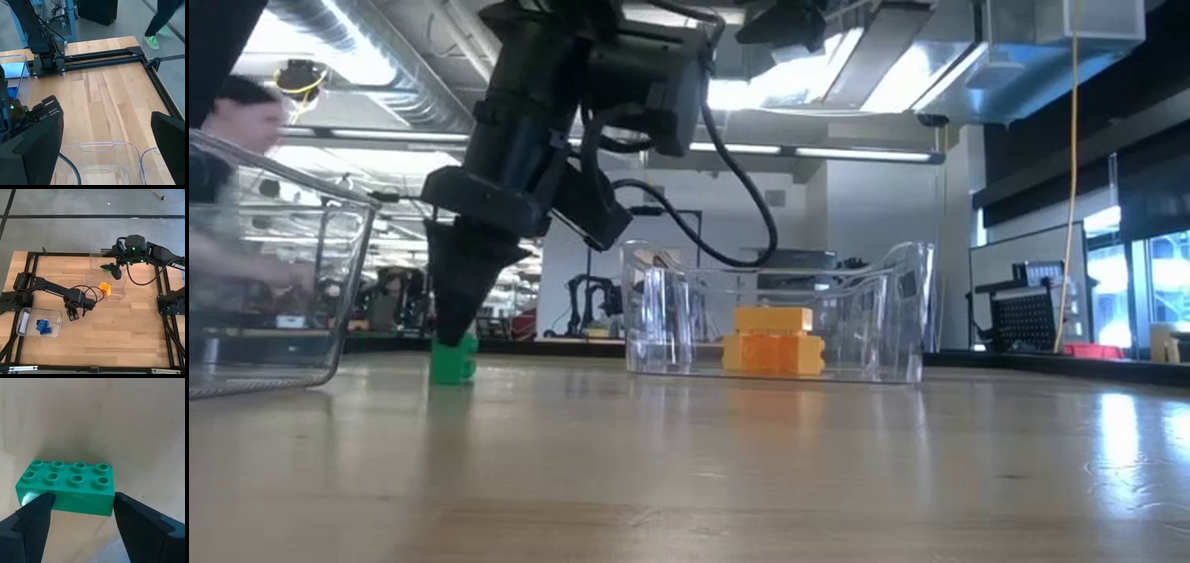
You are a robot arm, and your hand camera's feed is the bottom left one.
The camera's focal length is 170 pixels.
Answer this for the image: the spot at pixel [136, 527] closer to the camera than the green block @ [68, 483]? yes
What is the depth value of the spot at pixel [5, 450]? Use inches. 4.8 in
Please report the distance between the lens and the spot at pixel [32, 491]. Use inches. 4.0 in
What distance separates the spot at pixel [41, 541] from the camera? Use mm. 80 mm
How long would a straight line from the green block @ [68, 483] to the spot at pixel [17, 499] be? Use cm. 6.8 cm
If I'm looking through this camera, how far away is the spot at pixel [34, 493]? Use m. 0.102 m
